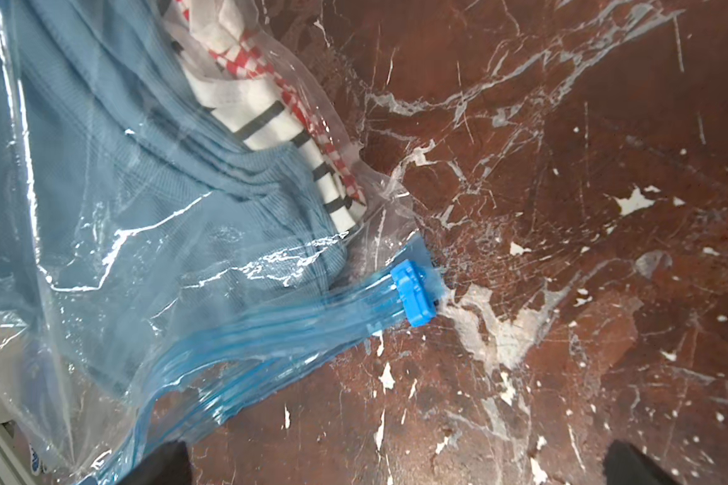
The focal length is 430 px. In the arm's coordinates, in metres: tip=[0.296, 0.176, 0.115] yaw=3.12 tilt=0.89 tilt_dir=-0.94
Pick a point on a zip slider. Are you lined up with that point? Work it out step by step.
Zip slider: at (414, 292)
Where the gripper would land if it went straight down: (546, 392)
Error right in the image ≈ -0.060 m
Error up in the image ≈ 0.040 m
Image right, in the arm's axes = (cos(yaw), sin(yaw)) = (cos(3.12), sin(3.12)) = (-1.000, 0.022)
Image up, in the arm's axes = (-sin(yaw), cos(yaw)) = (-0.022, -1.000)
Move = error right × image right + error up × image up = -0.060 × (-1.000, 0.022) + 0.040 × (-0.022, -1.000) = (0.059, -0.041) m
New position = tip + move = (0.296, 0.176) + (0.059, -0.041) = (0.355, 0.135) m
Distance to move = √(0.059² + (-0.041)²) = 0.072 m
Lined up (within 0.02 m)? 0.072 ≥ 0.02, so no
